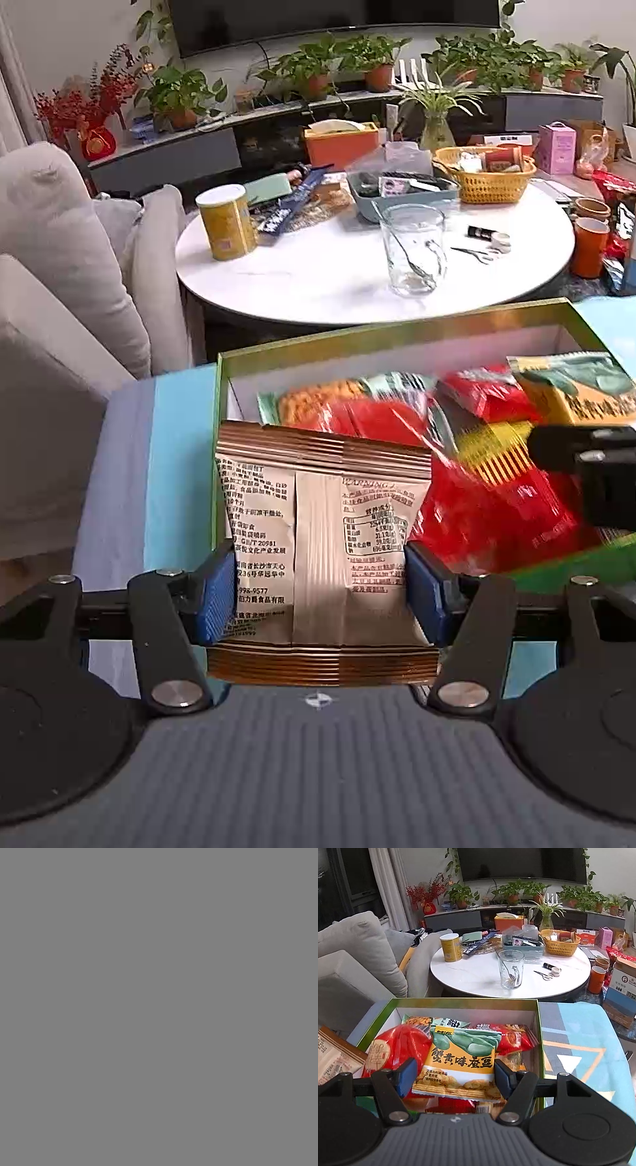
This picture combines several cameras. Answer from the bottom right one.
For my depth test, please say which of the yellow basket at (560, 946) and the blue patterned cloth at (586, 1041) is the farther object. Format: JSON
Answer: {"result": "yellow basket"}
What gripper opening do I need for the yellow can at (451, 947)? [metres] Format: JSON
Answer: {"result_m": 0.080}
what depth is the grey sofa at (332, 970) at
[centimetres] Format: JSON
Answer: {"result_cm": 37.4}
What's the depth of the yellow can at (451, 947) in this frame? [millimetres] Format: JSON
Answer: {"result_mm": 787}
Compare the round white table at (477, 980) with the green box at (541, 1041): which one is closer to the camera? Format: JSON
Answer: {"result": "green box"}
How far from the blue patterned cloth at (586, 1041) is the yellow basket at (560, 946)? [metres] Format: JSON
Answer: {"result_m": 0.591}
